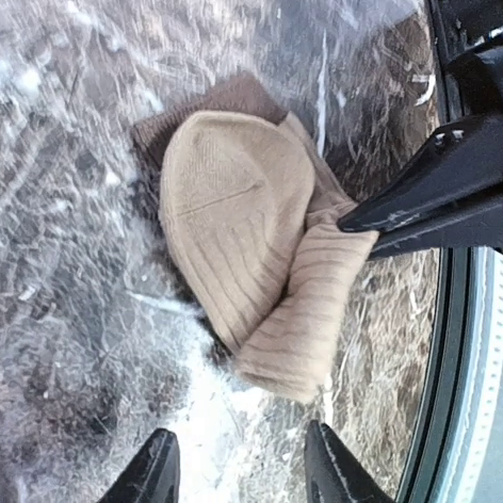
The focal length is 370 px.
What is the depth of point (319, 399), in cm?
15.6
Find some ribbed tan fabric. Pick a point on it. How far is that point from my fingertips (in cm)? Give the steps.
Where the fingertips would meet: pixel (242, 439), depth ≈ 9.0 cm
Ribbed tan fabric: pixel (250, 199), depth ≈ 14.0 cm
Ahead = object depth - fingertip depth = 14.0 - 9.0 = 5.0 cm
Right of the fingertips ≈ 0.4 cm
Down from the fingertips ≈ -7.1 cm
Total distance = sqrt(ahead^2 + right^2 + down^2) = sqrt(5.0^2 + 0.4^2 + (-7.1)^2) = 8.7 cm
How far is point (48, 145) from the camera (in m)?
0.116
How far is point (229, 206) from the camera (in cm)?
13.6
